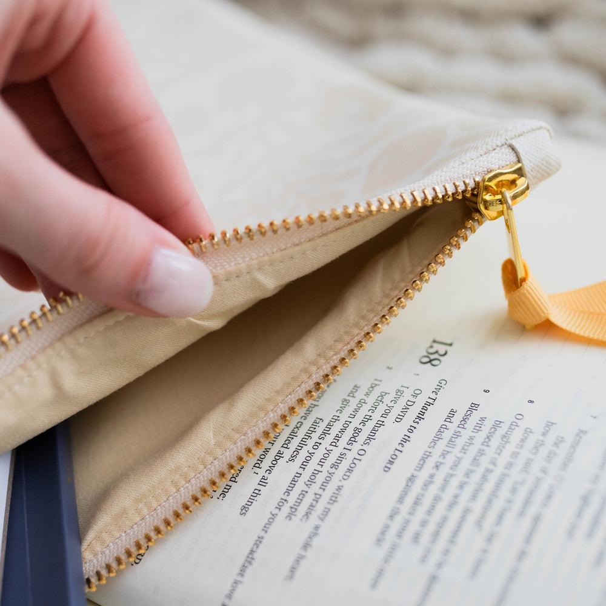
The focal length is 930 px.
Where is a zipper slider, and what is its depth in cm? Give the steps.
Pixel: (503, 205)
Edges: (497, 169), (519, 287)
Span in pixels = √((519 - 497)² + (287 - 169)²) = 120 px
True span ≈ 2.2 cm
Depth = focal length × true span / span in pixels = 930 × 2.2 / 120 = 17.1 cm
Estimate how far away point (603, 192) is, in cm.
22.8
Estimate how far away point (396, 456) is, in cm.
16.2
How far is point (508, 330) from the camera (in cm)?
18.3
